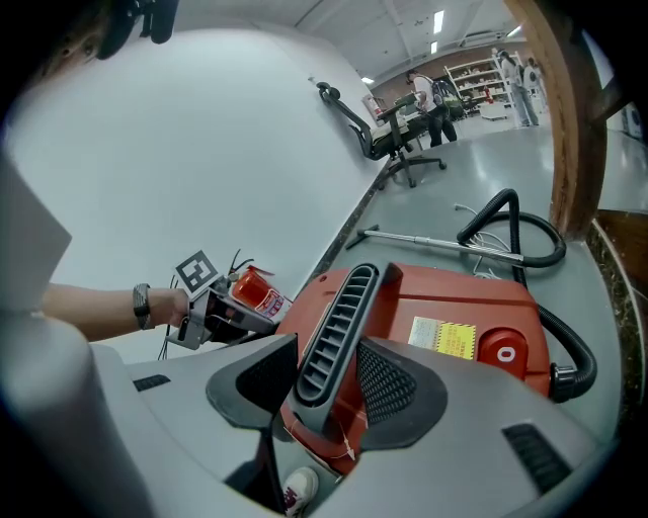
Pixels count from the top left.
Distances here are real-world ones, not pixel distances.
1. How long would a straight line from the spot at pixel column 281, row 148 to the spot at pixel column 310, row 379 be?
The straight-line distance between the spot at pixel column 281, row 148 and the spot at pixel column 310, row 379 is 1022 millimeters.
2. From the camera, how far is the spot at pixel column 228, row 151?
The distance between the lens and the spot at pixel column 228, row 151 is 556 millimeters.
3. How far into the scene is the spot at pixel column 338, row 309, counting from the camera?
In camera coordinates, the spot at pixel column 338, row 309 has a depth of 111 millimeters.
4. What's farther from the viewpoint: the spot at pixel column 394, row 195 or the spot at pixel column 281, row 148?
From the camera's viewpoint, the farther of the spot at pixel column 394, row 195 and the spot at pixel column 281, row 148 is the spot at pixel column 394, row 195.
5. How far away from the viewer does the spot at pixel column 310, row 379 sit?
From the look of it, the spot at pixel column 310, row 379 is 86 millimeters from the camera.
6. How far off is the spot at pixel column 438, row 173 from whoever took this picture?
Measured from the camera, the spot at pixel column 438, row 173 is 1010 millimeters away.
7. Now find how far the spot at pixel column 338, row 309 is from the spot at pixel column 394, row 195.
In the real scene, the spot at pixel column 394, row 195 and the spot at pixel column 338, row 309 are separated by 1349 millimeters, point to point.
